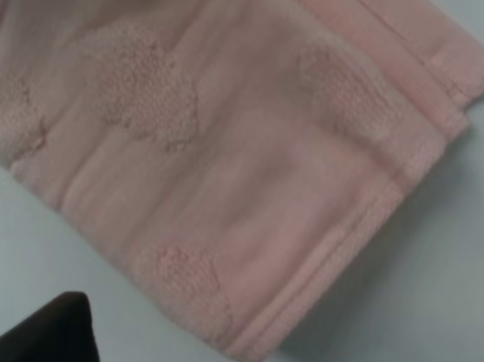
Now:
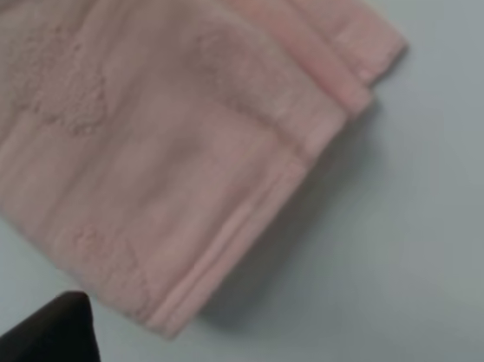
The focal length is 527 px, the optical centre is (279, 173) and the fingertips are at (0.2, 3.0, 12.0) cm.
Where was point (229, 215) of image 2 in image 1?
[320, 239]
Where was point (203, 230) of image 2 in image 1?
[292, 254]
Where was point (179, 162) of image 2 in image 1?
[269, 183]
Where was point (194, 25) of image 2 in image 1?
[294, 46]
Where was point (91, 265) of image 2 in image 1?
[173, 286]
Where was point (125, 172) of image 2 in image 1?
[214, 191]
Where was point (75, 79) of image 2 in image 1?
[168, 96]
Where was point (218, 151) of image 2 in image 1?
[311, 174]
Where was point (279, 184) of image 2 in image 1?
[374, 208]
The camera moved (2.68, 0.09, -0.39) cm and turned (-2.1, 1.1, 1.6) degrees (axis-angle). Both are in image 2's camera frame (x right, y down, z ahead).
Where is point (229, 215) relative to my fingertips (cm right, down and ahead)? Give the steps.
Same point in image 1: (320, 239)
Lens distortion: small
Corrected for the turn = (320, 239) rotated by (2.1, -1.1, -1.6) degrees = (311, 218)
Parallax in x = 311 - 229 = 82 px
Pixels from centre = 311 - 279 = 32 px
Depth = (focal length * move right - pixels from centre * move ahead) / parallax = (527 * 2.68 - 32 * (-0.39)) / 82 = (1412.36 - (-12.48)) / 82 = 1424.84 / 82 = 17.4 cm
Right of the camera = (x - centre x) * depth / focal length = (229 - 279) * 17.4 / 527 = -1.7 cm
Down from the camera = (y - centre y) * depth / focal length = (215 - 173) * 17.4 / 527 = 1.4 cm
From the fingertips = (right, down, depth) - fingertips = (-1.7, 1.4, 17.4) - (0.2, 3.0, 12.0) = (-1.9, -1.6, 5.4) cm
If I closed now, would that point be between the fingertips? no
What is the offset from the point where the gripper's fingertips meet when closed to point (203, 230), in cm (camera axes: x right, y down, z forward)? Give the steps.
Same point in image 1: (292, 254)
Lens distortion: small
Corrected for the turn = (292, 254) rotated by (2.1, -1.1, -1.6) degrees = (284, 234)
Parallax in x = 284 - 203 = 81 px
Pixels from centre = 284 - 279 = 5 px
Depth = (focal length * move right - pixels from centre * move ahead) / parallax = (527 * 2.68 - 5 * (-0.39)) / 81 = (1412.36 - (-1.95)) / 81 = 1414.31 / 81 = 17.5 cm
Right of the camera = (x - centre x) * depth / focal length = (203 - 279) * 17.5 / 527 = -2.5 cm
Down from the camera = (y - centre y) * depth / focal length = (230 - 173) * 17.5 / 527 = 1.9 cm
From the fingertips = (right, down, depth) - fingertips = (-2.5, 1.9, 17.5) - (0.2, 3.0, 12.0) = (-2.7, -1.1, 5.5) cm
If I closed now, would that point be between the fingertips? no
